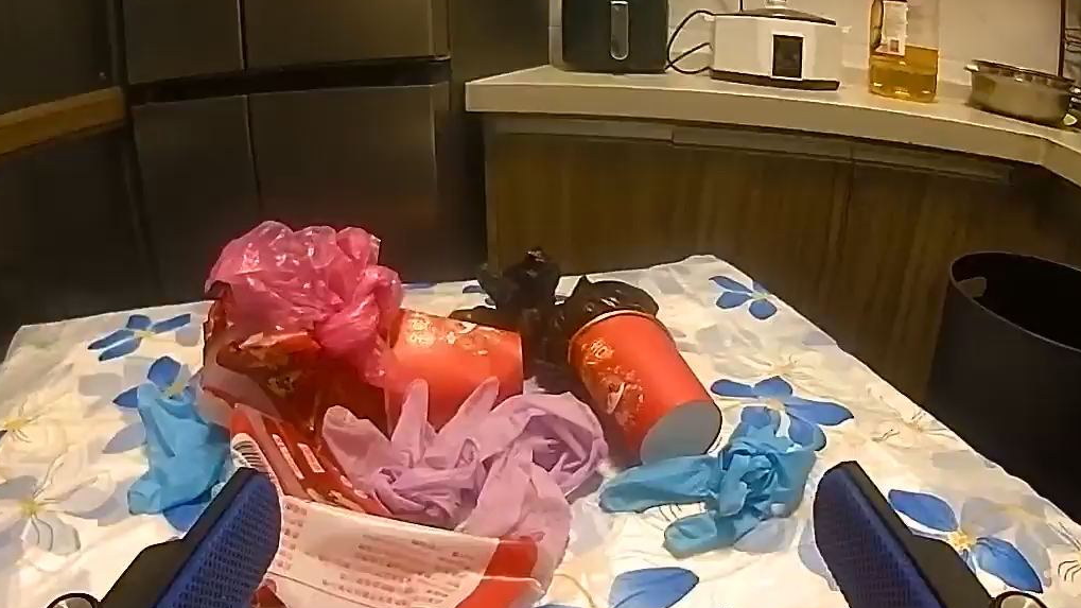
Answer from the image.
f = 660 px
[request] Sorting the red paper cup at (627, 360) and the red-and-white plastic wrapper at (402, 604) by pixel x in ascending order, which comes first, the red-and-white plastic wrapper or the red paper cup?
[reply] the red-and-white plastic wrapper
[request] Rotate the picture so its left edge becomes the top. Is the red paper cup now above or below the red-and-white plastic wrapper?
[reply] below
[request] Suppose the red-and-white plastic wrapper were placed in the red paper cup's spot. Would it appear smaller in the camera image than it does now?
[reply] yes
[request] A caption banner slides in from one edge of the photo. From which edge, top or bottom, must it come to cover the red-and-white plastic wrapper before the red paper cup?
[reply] bottom
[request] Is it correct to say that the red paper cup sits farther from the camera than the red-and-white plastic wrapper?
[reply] yes
